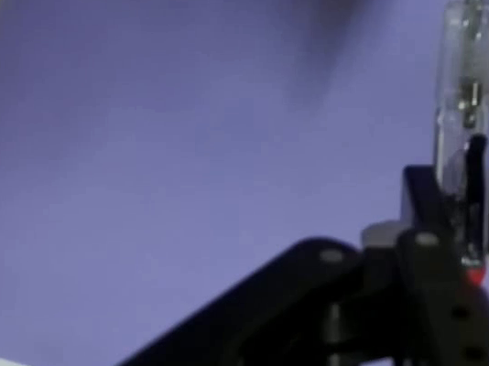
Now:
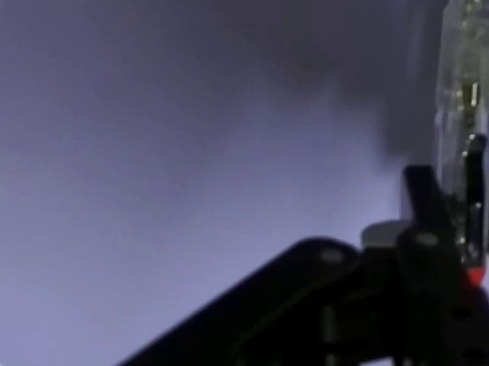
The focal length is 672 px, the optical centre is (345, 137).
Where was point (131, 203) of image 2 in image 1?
[168, 256]
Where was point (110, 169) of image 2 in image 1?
[149, 236]
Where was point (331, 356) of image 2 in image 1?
on the gripper
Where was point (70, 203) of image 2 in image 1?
[124, 265]
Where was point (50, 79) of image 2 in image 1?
[97, 184]
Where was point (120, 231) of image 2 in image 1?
[163, 277]
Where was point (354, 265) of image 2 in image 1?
on the gripper
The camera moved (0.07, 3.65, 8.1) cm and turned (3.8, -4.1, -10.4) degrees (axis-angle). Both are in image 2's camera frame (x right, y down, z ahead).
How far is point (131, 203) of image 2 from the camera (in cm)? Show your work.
Match in image 1: (168, 256)
Lens distortion: small
Without the rotation = (168, 256) rotated by (-3.8, 4.1, 10.4) degrees = (194, 270)
Parallax in y = 270 - 203 = 67 px
Pixels from centre = 270 - 137 = 133 px
Depth = (focal length × move down - pixels from centre × move ahead) / parallax = (672 × 3.65 - 133 × 8.1) / 67 = (2452.8 - 1077.3) / 67 = 1375.5 / 67 = 20.5 cm
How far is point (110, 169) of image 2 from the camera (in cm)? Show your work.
Match in image 1: (149, 236)
Lens distortion: small
Without the rotation = (149, 236) rotated by (-3.8, 4.1, 10.4) degrees = (180, 247)
Parallax in y = 247 - 169 = 78 px
Pixels from centre = 247 - 137 = 110 px
Depth = (focal length × move down - pixels from centre × move ahead) / parallax = (672 × 3.65 - 110 × 8.1) / 78 = (2452.8 - 891) / 78 = 1561.8 / 78 = 20.0 cm
